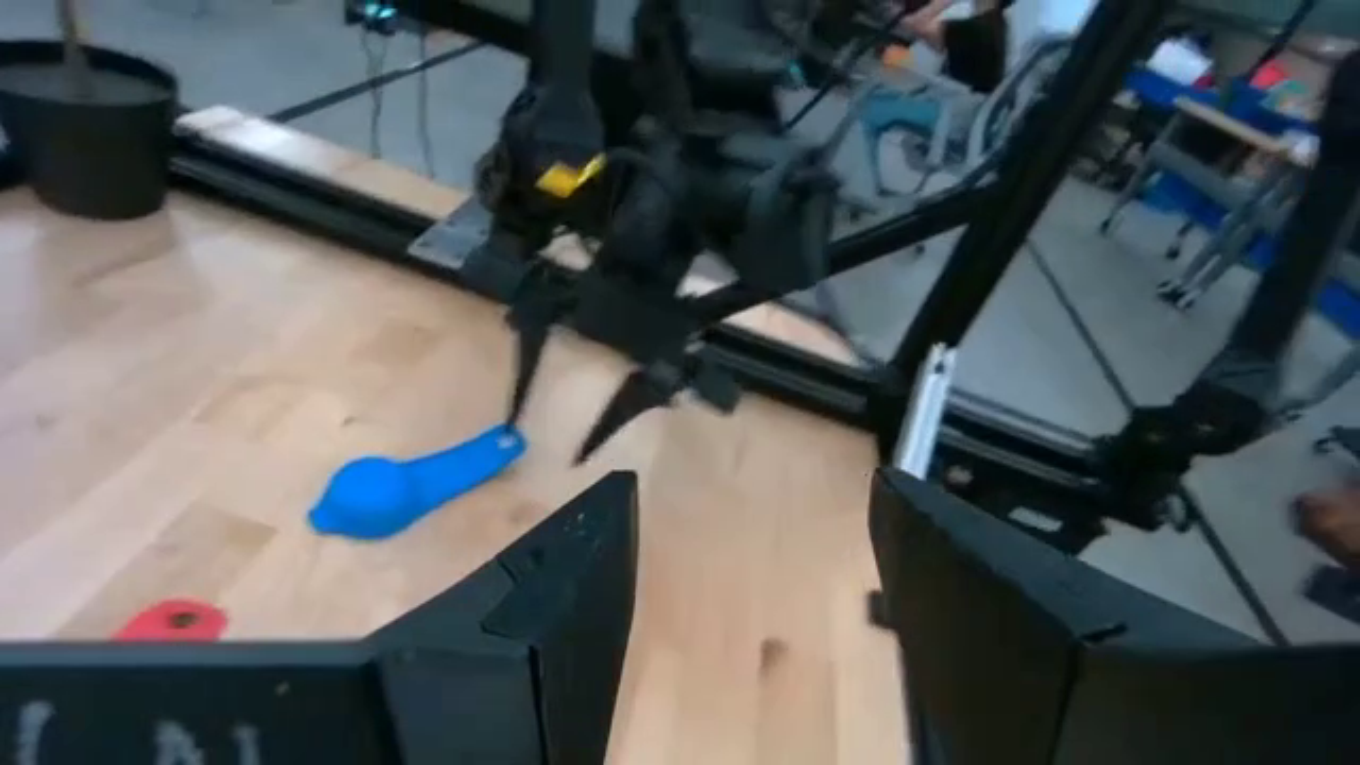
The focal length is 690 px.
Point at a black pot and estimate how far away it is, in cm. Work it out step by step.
Position in the image: (88, 134)
Edges: (89, 47), (89, 215)
Span in the image = 215 - 47 = 168 px
Real span: about 12.5 cm
Depth = focal length * real span / span in the image = 690 * 12.5 / 168 = 51.3 cm
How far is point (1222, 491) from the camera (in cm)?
268.3
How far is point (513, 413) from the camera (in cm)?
43.6
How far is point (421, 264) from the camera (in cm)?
59.6
